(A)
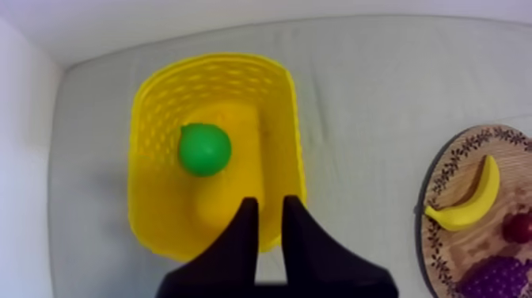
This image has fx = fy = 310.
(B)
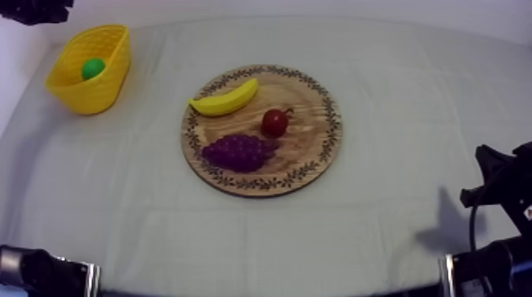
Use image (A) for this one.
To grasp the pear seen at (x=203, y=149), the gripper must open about 6.5 centimetres.
